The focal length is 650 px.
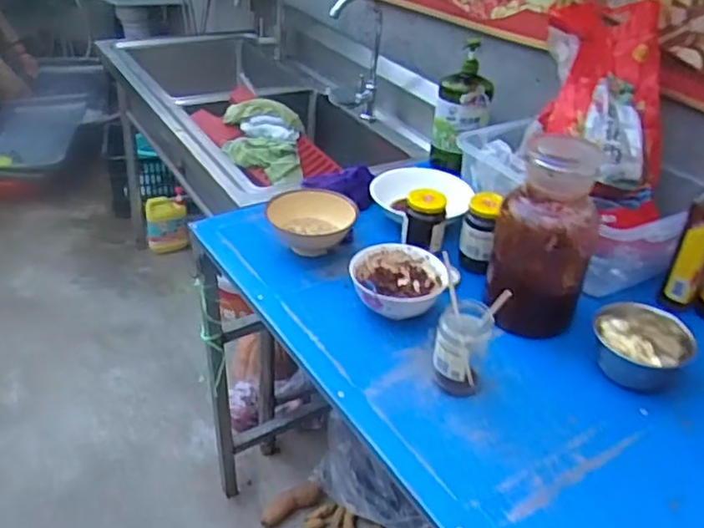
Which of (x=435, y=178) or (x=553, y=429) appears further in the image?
(x=435, y=178)

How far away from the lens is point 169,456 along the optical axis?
165.3cm

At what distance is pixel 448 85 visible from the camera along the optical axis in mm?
1315

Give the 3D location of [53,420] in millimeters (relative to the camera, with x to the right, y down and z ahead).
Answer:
(-795, 416, 1718)

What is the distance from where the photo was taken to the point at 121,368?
74.13 inches

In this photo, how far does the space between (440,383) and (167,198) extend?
1.670 metres

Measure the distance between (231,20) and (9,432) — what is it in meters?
1.794

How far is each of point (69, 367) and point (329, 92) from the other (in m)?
1.086

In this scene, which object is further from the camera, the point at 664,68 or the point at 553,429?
the point at 664,68

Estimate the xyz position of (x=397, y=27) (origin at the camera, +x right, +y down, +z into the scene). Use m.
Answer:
(0.115, -0.603, 1.645)

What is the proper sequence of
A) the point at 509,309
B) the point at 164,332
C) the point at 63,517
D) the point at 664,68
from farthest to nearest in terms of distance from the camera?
the point at 164,332, the point at 63,517, the point at 664,68, the point at 509,309

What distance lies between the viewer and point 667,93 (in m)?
1.112

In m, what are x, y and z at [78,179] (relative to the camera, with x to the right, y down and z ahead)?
(-1.098, -0.341, 2.598)

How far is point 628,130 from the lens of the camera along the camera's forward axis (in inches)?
40.99

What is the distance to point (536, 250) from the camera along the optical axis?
92.0 cm

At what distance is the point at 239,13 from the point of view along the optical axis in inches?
104.15

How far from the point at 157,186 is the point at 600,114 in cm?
172.1

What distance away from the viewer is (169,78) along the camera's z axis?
2.351 metres

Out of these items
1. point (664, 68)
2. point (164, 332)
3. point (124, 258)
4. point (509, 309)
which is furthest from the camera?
point (124, 258)

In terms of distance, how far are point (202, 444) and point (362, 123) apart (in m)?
0.936

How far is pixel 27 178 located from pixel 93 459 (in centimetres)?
146.0

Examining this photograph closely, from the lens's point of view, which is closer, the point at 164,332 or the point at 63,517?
the point at 63,517

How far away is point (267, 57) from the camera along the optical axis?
2082 millimetres
